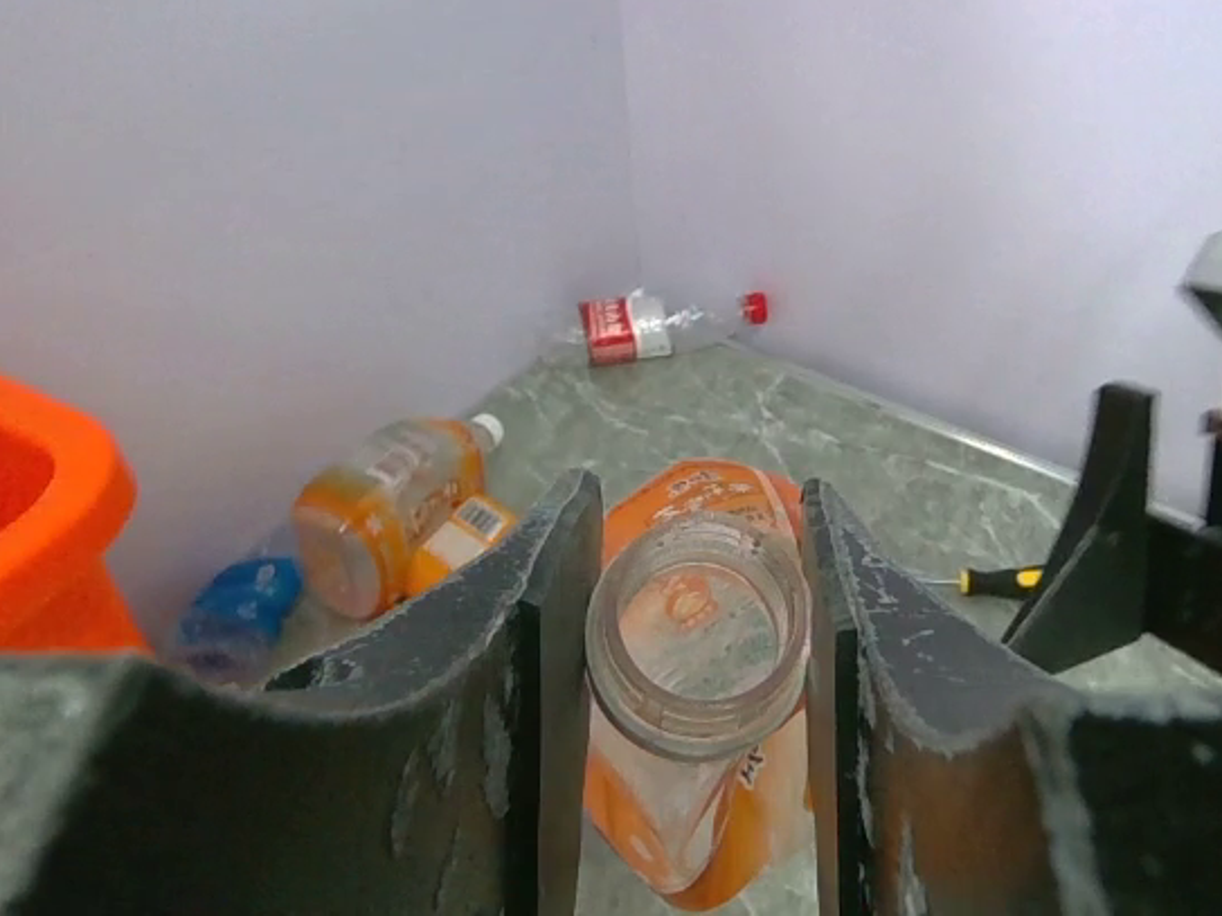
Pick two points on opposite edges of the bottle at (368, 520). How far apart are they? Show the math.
Real span ≈ 15.7 cm
Endpoints: (314, 595), (443, 419)
Span in the image = √((443 − 314)² + (595 − 419)²) = 218 px
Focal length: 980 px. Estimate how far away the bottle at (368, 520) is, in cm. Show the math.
Distance from the camera = focal length × real span ÷ span in the image = 980 × 15.7 ÷ 218 = 70.6 cm
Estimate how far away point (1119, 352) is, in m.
0.81
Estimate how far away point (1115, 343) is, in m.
0.81
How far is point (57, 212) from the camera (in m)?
0.56
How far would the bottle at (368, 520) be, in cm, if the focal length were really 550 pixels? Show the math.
Distance from the camera = focal length × real span ÷ span in the image = 550 × 15.7 ÷ 218 = 39.6 cm
